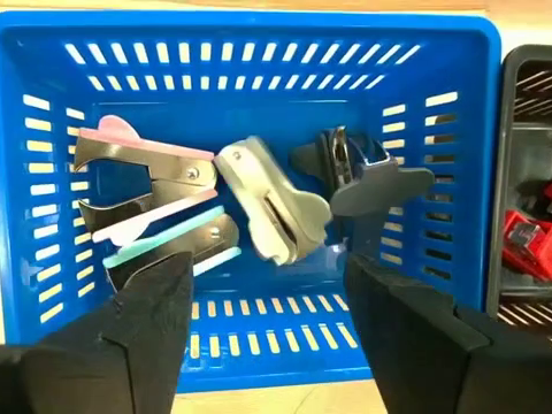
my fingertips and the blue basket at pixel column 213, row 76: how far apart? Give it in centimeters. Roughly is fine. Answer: 8
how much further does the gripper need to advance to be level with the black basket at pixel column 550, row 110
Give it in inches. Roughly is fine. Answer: 3
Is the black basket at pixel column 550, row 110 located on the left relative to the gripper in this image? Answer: nope
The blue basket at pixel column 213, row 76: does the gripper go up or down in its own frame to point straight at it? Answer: up
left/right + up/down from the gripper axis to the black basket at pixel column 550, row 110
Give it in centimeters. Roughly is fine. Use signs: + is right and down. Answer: 13, -4
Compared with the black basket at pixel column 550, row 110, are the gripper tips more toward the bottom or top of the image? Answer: bottom
